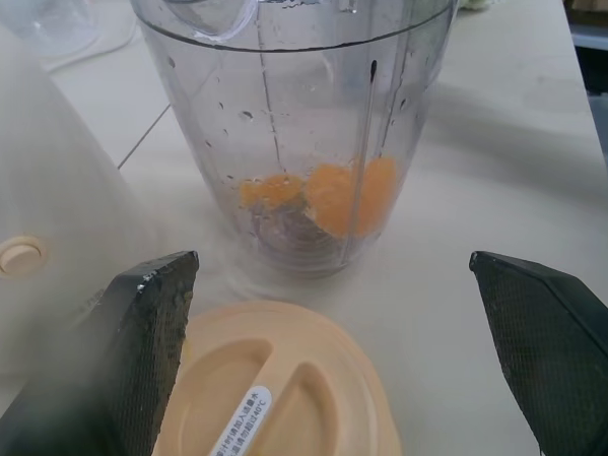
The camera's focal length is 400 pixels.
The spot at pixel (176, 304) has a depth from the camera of 8.4cm.
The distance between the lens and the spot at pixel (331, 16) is 11.2cm.
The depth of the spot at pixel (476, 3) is 48.4cm.
